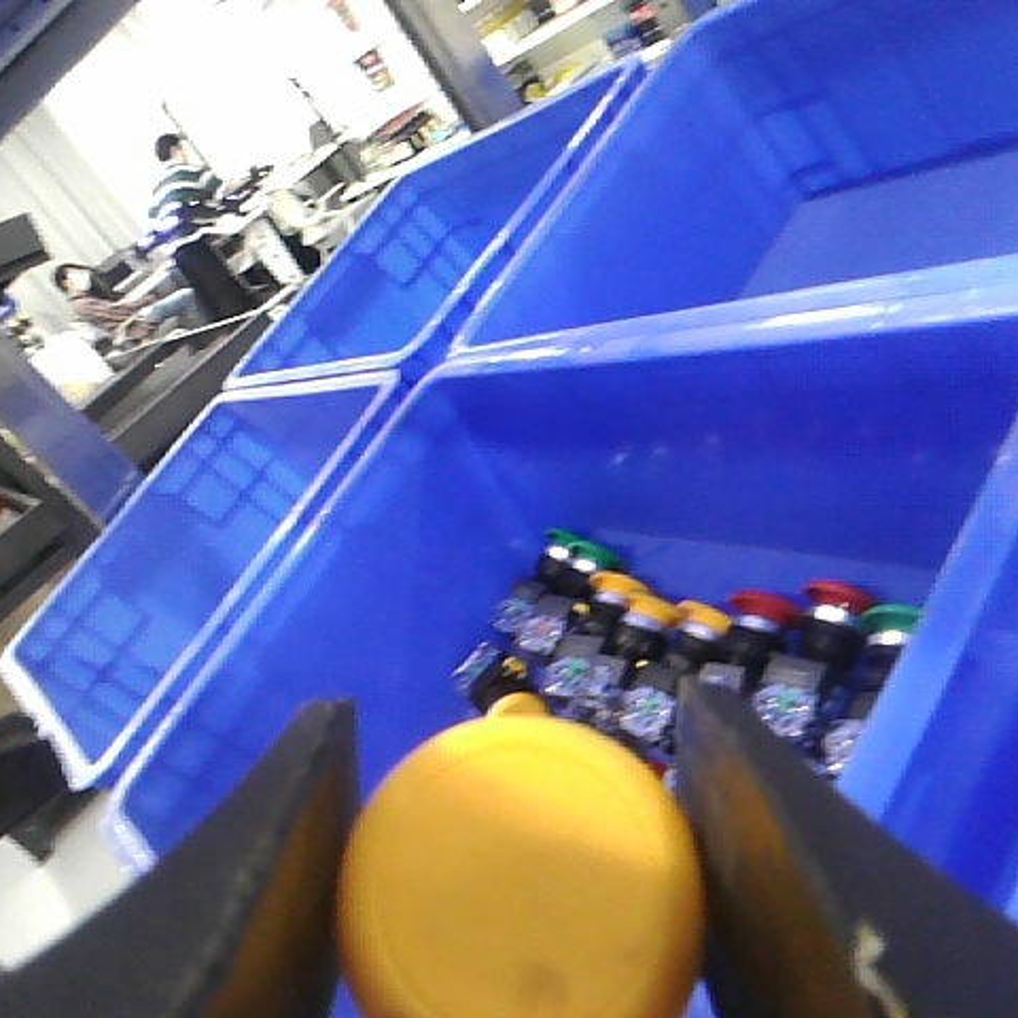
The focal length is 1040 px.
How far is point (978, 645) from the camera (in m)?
0.27
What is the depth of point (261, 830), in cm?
8.5
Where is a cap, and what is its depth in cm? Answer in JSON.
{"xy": [524, 874], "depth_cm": 10.1}
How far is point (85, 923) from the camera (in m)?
0.07
